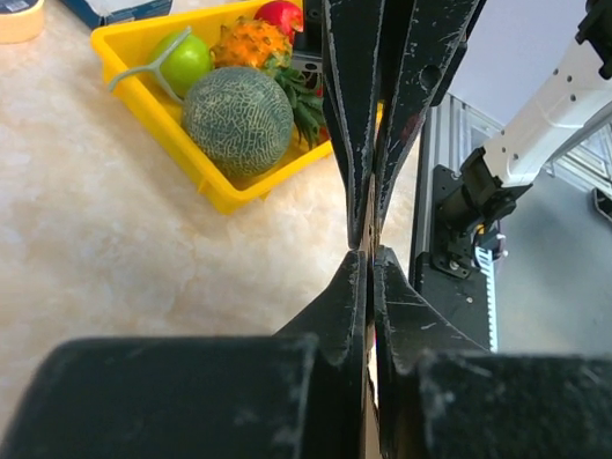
The netted green melon is roughly 4.5 inches across.
In this photo, of the netted green melon and the spiky orange pineapple near (253, 44), the more distant one is the spiky orange pineapple.
